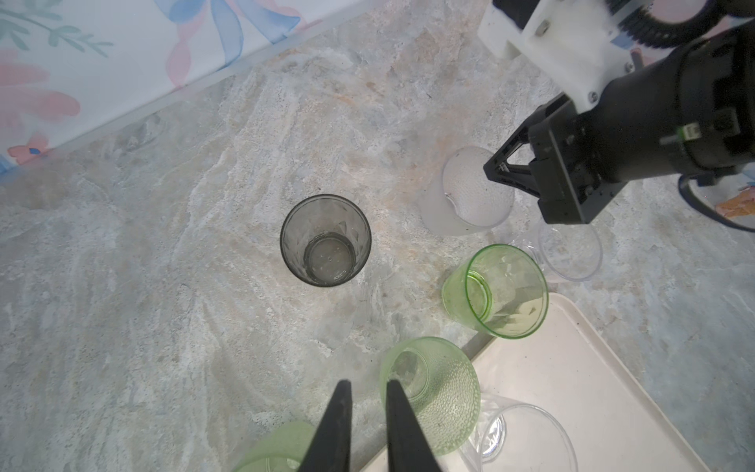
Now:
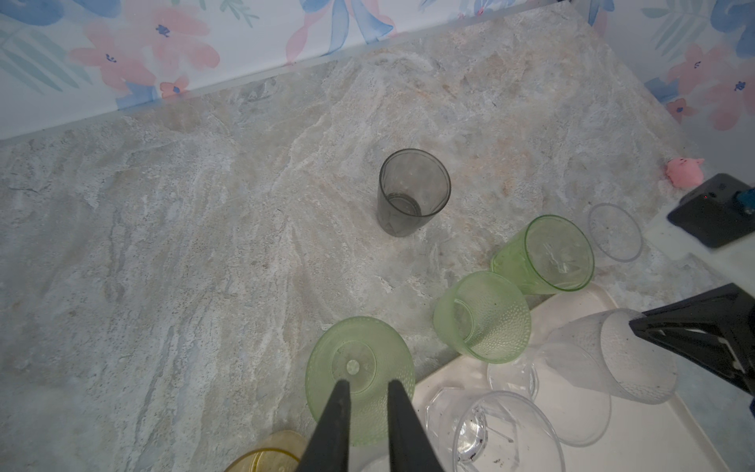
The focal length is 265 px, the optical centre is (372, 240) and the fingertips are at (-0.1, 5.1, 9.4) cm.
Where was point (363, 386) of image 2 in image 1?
out of view
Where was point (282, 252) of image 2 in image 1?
[195, 337]
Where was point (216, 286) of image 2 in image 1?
[117, 399]
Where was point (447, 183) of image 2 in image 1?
[367, 224]
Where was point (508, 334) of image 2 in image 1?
[459, 396]
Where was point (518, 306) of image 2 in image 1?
[464, 367]
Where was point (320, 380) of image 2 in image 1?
out of view
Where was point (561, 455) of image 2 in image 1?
out of view
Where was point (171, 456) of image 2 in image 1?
out of view
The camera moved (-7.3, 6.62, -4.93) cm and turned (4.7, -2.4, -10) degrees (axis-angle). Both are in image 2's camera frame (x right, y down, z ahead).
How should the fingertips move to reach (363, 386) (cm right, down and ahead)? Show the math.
Match in image 1: out of view, so can't triangulate
Depth by eye ≈ 18.9 cm
Right of the camera ≈ -0.6 cm
Down from the camera ≈ 9.7 cm
From the fingertips = (right, down, depth) - fingertips = (-0.6, 9.7, 18.9) - (-0.1, 5.1, 9.4) = (-0.5, 4.6, 9.5) cm
Would closing now pinch that exact spot? no
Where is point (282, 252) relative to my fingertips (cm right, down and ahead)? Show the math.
Match in image 1: (195, 337)
Lens distortion: small
Without the rotation = (195, 337) rotated by (-4.7, 2.4, 10) degrees = (190, 327)
Shift in x = 190 - 282 = -92 px
Pixels from centre = 190 - 372 = -182 px
Depth = (focal length * move right - pixels from centre * move ahead) / shift = (265 * (-7.3) - (-182) * (-4.93)) / (-92) = (-1934.5 - 897.26) / (-92) = -2831.76 / (-92) = 30.8 cm
Right of the camera = (x - centre x) * depth / focal length = (282 - 372) * 30.8 / 265 = -10.5 cm
Down from the camera = (y - centre y) * depth / focal length = (252 - 240) * 30.8 / 265 = 1.4 cm
From the fingertips = (right, down, depth) - fingertips = (-10.5, 1.4, 30.8) - (-0.1, 5.1, 9.4) = (-10.4, -3.7, 21.4) cm
Would closing now pinch that exact spot? no
